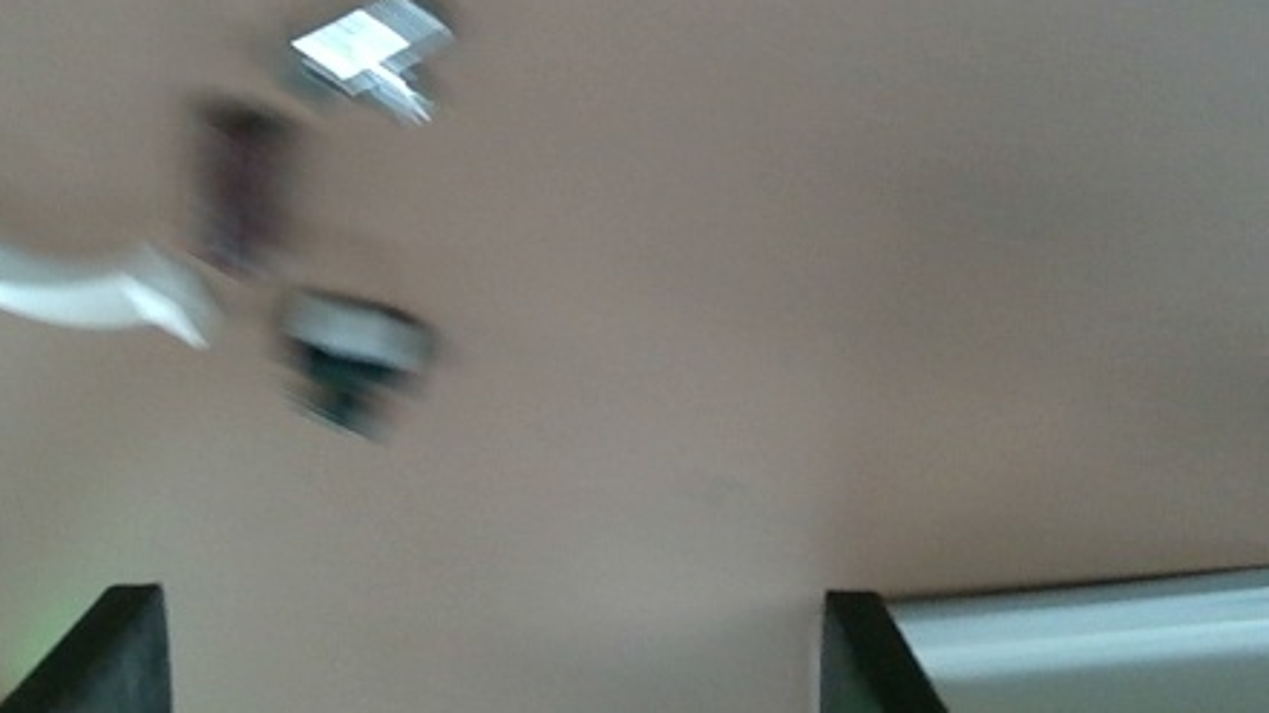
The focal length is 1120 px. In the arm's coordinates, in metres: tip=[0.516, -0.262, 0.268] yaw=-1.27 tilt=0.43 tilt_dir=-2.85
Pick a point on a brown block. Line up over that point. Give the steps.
Brown block: pixel (243, 179)
Spot straight below the gripper: (533, 23)
Error right in the picture ~ -0.111 m
Error up in the picture ~ -0.053 m
Picture right, in the arm's axes = (cos(yaw), sin(yaw)) = (cos(-1.27), sin(-1.27)) = (0.296, -0.955)
Picture up, in the arm's axes = (-sin(yaw), cos(yaw)) = (0.955, 0.296)
Move = error right * picture right + error up * picture up = -0.111 * (0.296, -0.955) + (-0.053) * (0.955, 0.296) = (-0.083, 0.090) m
Goal = tip + move = (0.516, -0.262) + (-0.083, 0.090) = (0.433, -0.172) m
Length of the move = sqrt((-0.083)**2 + 0.090**2) = 0.122 m
Already lined up (within 0.02 m)? 0.122 >= 0.02, so no
